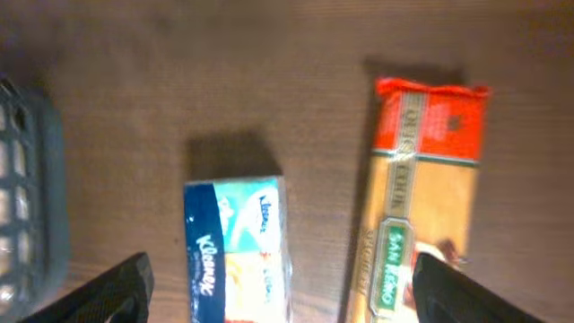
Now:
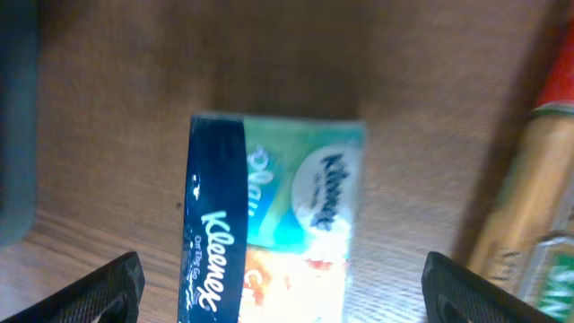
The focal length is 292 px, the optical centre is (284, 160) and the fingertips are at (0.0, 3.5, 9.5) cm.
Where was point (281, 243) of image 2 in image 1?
[243, 248]
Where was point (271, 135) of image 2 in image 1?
[228, 189]
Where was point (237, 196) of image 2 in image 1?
[215, 225]
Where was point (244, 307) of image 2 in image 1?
[228, 287]
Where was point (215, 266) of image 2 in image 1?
[208, 268]
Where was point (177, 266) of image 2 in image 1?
[181, 283]
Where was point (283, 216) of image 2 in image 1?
[242, 232]
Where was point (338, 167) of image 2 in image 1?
[266, 201]
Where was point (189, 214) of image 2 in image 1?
[189, 240]
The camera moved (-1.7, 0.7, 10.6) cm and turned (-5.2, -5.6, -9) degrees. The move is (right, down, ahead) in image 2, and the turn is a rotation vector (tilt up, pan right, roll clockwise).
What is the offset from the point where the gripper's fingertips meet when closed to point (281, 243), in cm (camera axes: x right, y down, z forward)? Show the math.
Same point in image 1: (243, 248)
Lens distortion: small
With the camera's turn undone = (243, 248) rotated by (5.2, 5.6, 9) degrees = (262, 214)
Shift in y = 214 − 243 = -29 px
Pixels from centre = 214 − 160 = 54 px
Depth = (focal length × move down − pixels from centre × move ahead) ÷ shift = (292 × 0.7 − 54 × 10.6) ÷ (-29) = (204.4 − 572.4) ÷ (-29) = -368 ÷ (-29) = 12.7 cm
Right of the camera = (x − centre x) × depth ÷ focal length = (281 − 284) × 12.7 ÷ 292 = -0.1 cm
Down from the camera = (y − centre y) × depth ÷ focal length = (243 − 160) × 12.7 ÷ 292 = 3.6 cm
Offset = (right, down, depth) − fingertips = (-0.1, 3.6, 12.7) − (0.0, 3.5, 9.5) = (-0.1, 0.1, 3.2) cm
Between the fingers? no
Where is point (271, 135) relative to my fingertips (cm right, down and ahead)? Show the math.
Same point in image 1: (228, 189)
Lens distortion: small, but the shift is too small to rely on once the turn is undone
Depth ≈ 11.8 cm
Right of the camera = (x − centre x) × depth ÷ focal length = (271 − 284) × 11.8 ÷ 292 = -0.5 cm
Down from the camera = (y − centre y) × depth ÷ focal length = (135 − 160) × 11.8 ÷ 292 = -1.0 cm
Offset = (right, down, depth) − fingertips = (-0.5, -1.0, 11.8) − (0.0, 3.5, 9.5) = (-0.5, -4.5, 2.3) cm
Between the fingers? no
